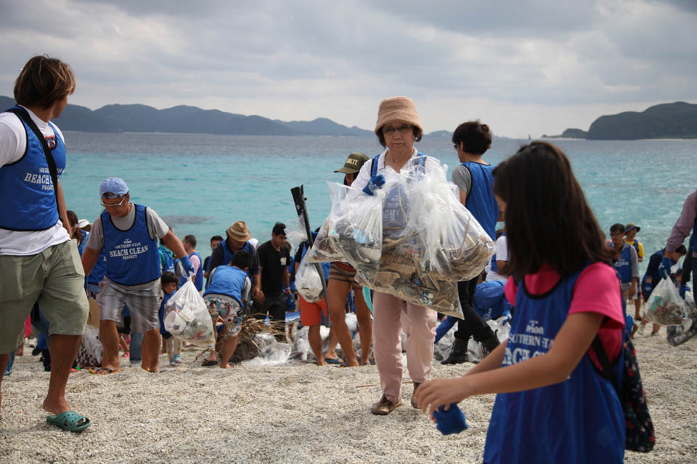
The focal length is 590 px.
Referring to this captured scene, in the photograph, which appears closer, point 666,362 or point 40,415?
point 40,415

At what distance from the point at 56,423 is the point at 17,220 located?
4.06 ft

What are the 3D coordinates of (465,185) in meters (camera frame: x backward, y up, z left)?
(-4.41, 0.35, -0.87)

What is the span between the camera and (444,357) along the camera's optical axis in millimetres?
6719

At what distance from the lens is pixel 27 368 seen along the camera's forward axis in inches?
271

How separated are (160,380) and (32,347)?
4.83 meters

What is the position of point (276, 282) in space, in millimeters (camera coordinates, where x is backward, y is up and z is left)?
(-8711, -747, 1059)

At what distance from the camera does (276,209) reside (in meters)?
35.3

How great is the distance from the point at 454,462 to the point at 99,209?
3521 centimetres

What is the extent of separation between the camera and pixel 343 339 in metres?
5.71

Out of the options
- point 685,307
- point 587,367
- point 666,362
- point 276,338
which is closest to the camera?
point 587,367

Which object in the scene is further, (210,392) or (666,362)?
(666,362)

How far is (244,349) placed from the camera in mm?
7395

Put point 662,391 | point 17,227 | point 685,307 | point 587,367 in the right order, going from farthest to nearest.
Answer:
point 685,307
point 662,391
point 17,227
point 587,367

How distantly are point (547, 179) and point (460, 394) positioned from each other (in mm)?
671

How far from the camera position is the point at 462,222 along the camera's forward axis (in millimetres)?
3301

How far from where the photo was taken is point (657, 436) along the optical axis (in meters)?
3.34

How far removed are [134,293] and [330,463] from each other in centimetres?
351

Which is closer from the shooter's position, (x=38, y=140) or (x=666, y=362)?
(x=38, y=140)

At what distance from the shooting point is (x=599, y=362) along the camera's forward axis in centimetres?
169

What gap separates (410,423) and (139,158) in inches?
2955

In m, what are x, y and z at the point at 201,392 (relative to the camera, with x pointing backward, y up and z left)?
(-4.29, -1.17, 1.07)

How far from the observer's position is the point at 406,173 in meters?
3.50
